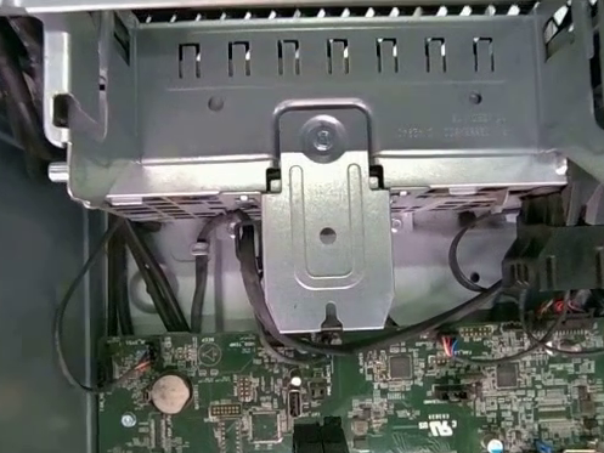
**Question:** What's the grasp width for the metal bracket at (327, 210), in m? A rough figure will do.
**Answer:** 0.05

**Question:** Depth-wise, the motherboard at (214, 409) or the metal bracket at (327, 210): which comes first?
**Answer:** metal bracket

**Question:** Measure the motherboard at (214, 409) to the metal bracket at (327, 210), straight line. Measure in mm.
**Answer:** 137

